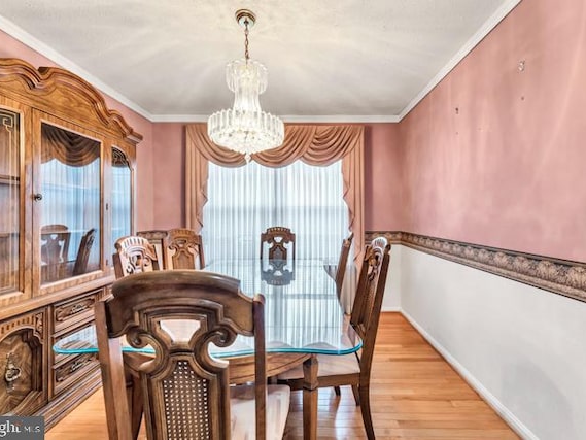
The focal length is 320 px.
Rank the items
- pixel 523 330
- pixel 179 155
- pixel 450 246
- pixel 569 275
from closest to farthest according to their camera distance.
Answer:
pixel 569 275 < pixel 523 330 < pixel 450 246 < pixel 179 155

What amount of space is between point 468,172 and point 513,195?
56 cm

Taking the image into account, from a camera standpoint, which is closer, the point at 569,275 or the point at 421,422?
the point at 569,275

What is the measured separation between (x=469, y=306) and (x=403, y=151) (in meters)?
2.13

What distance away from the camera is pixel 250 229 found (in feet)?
12.9

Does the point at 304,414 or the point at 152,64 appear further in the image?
the point at 152,64

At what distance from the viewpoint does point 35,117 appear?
6.01 feet

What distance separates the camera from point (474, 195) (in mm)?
2222

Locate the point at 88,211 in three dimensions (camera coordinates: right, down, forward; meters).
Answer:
(-1.47, -0.06, 2.36)

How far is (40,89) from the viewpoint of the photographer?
1.85 metres

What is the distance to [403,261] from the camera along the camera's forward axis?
386 cm

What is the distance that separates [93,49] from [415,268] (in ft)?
11.4

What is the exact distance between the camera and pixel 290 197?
3.93 m

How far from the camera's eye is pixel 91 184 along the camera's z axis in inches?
93.7

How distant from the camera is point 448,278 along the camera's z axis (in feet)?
8.64

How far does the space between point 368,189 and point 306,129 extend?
1.06m

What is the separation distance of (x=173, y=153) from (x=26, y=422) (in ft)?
9.84

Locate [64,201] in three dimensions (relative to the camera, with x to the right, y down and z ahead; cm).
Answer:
(-150, -12, 216)

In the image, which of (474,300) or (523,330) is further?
(474,300)

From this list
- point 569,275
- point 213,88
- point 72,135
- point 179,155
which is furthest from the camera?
point 179,155

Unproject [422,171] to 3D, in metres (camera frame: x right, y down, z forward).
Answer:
(1.33, -0.50, 3.25)

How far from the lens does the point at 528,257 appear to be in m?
1.66

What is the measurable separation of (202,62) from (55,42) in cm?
101
